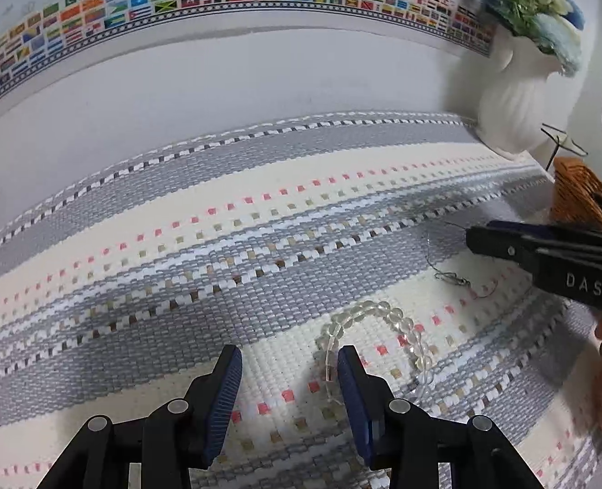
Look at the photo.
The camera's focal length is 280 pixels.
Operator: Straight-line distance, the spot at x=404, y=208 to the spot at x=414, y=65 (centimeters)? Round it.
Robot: approx. 21cm
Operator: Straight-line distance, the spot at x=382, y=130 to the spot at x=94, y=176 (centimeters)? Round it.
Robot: approx. 27cm
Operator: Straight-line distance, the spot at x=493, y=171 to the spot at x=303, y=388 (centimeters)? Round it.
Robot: approx. 31cm
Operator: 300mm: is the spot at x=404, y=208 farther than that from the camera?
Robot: no
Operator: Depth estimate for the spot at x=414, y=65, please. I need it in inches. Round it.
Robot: approx. 11in
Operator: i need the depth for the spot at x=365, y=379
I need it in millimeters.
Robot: approx. 87mm
